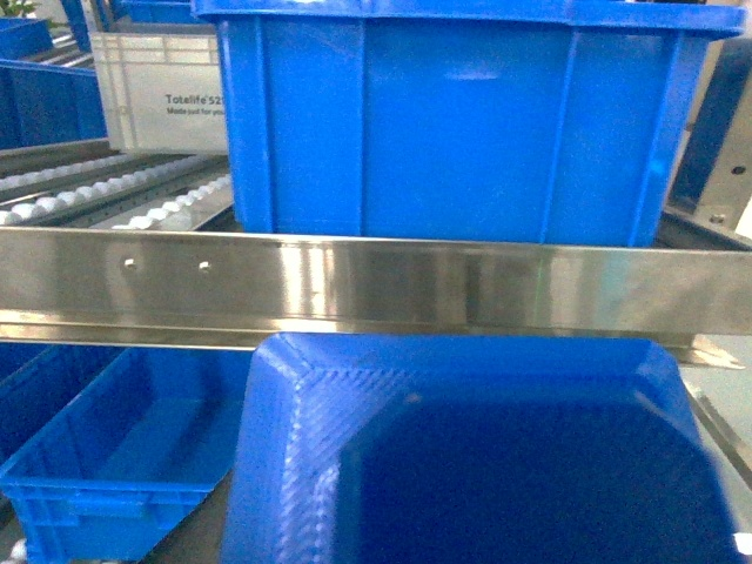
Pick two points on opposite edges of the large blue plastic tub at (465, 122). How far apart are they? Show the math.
True span: about 31.2 cm
Edge pixels: (227, 122), (683, 122)
Apparent span = 683 - 227 = 456 px
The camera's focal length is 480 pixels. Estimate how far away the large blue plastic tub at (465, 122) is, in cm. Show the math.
Distance from the camera = focal length * true span / apparent span = 480 * 31.2 / 456 = 32.8 cm
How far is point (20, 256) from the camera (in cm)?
35.0
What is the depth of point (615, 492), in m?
0.060
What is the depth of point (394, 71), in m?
0.309
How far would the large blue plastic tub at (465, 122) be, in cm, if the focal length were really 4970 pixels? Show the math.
Distance from the camera = focal length * true span / apparent span = 4970 * 31.2 / 456 = 340.1 cm
